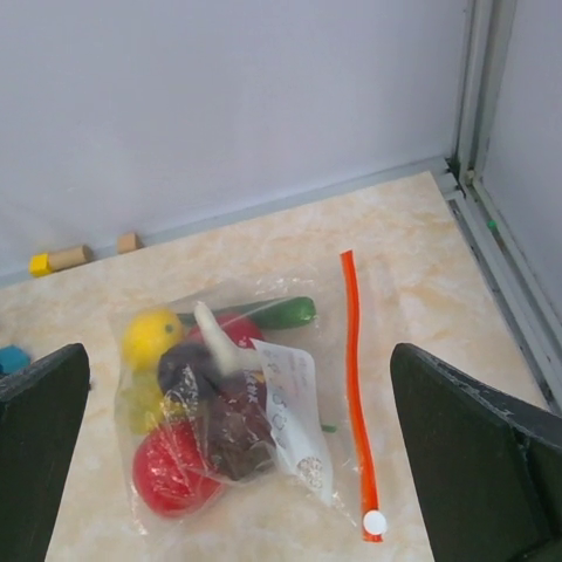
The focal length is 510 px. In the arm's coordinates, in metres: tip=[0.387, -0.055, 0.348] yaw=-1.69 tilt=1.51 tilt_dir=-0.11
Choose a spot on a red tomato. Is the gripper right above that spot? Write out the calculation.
Red tomato: pixel (175, 488)
Spot straight below the gripper: (342, 548)
Gap right in the image ≈ -0.123 m
Gap up in the image ≈ 0.039 m
Image right, in the arm's axes = (cos(yaw), sin(yaw)) = (cos(-1.69), sin(-1.69)) = (-0.119, -0.993)
Image up, in the arm's axes = (-sin(yaw), cos(yaw)) = (0.993, -0.119)
Move = gap right × image right + gap up × image up = -0.123 × (-0.119, -0.993) + 0.039 × (0.993, -0.119) = (0.053, 0.117) m
Goal = tip + move = (0.387, -0.055) + (0.053, 0.117) = (0.440, 0.062) m
Distance to move = √(0.053² + 0.117²) = 0.128 m
Lined up (within 0.02 m)? 0.128 ≥ 0.02, so no
